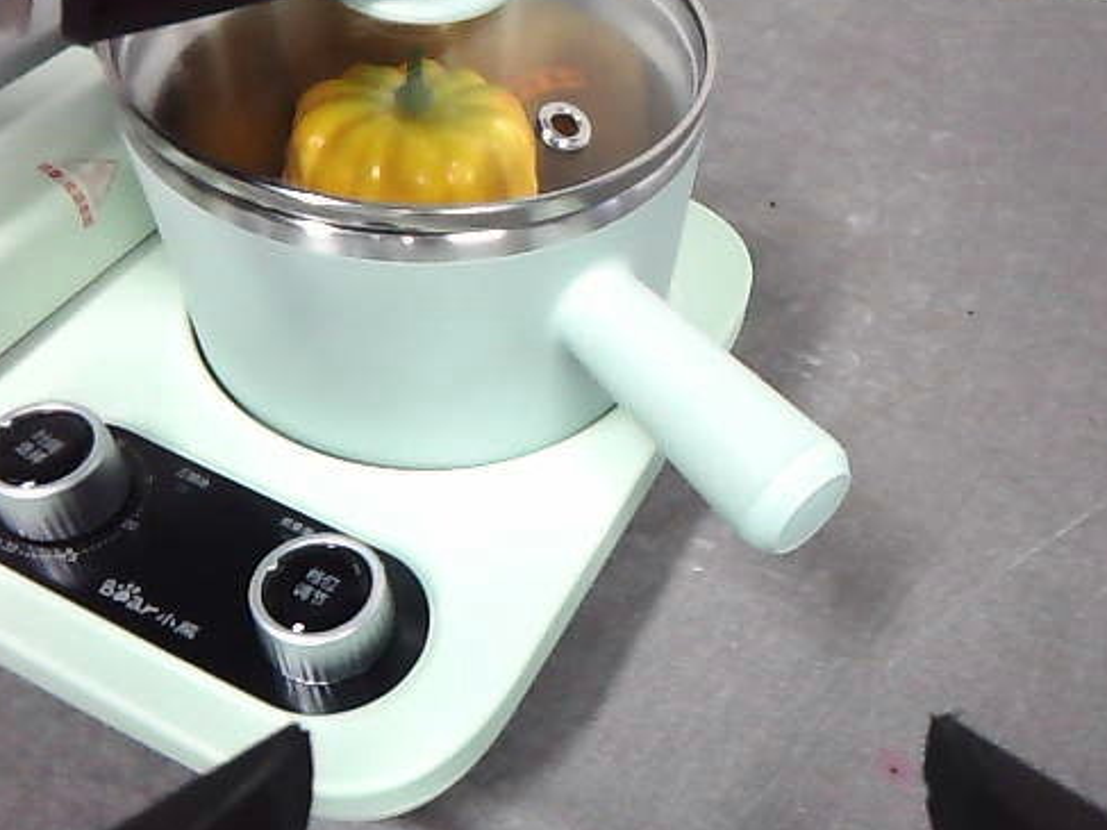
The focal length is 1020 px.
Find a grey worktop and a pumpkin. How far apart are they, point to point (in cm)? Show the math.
Grey worktop: pixel (1051, 421), depth ≈ 41.1 cm
Pumpkin: pixel (414, 137), depth ≈ 30.9 cm
Offset in the image plane ≈ 24.7 cm
Depth offset = 41.1 - 30.9 = 10.2 cm
Total distance = sqrt(offset in the image plane^2 + depth offset^2) = sqrt(24.7^2 + 10.2^2) = 26.7 cm
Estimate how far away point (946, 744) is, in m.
0.114
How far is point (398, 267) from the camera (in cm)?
23.9
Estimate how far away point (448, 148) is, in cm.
31.1
